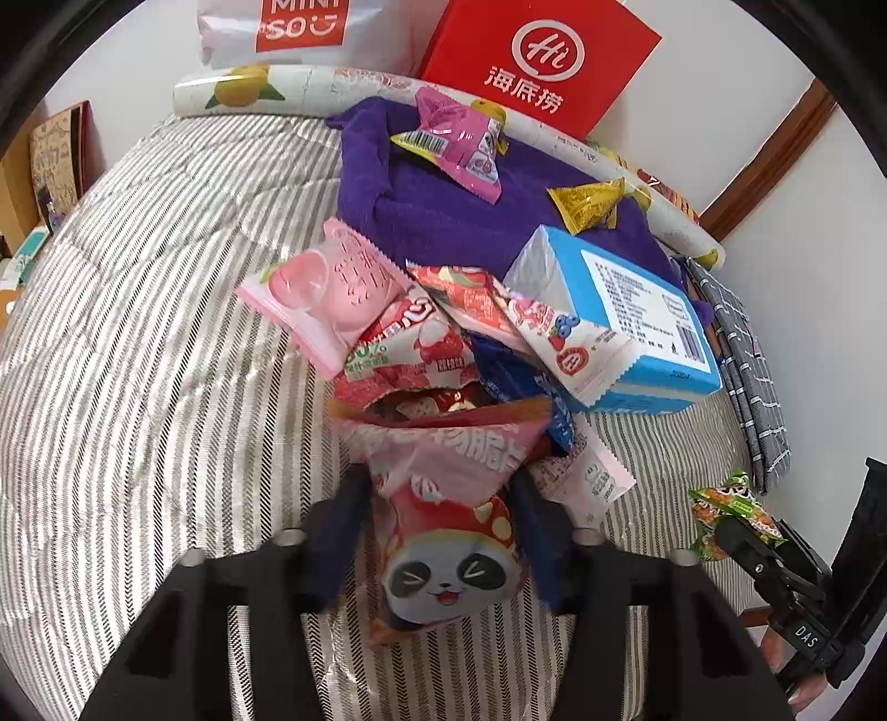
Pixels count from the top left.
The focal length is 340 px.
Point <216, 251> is 0 centimeters above the bed.
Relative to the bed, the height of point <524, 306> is 5 centimeters.
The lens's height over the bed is 14 centimeters.
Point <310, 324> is 3 centimeters above the bed.
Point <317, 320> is 3 centimeters above the bed.
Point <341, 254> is 4 centimeters above the bed.
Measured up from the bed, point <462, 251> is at 3 centimeters.
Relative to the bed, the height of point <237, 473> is 0 centimeters.
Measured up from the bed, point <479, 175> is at 2 centimeters.
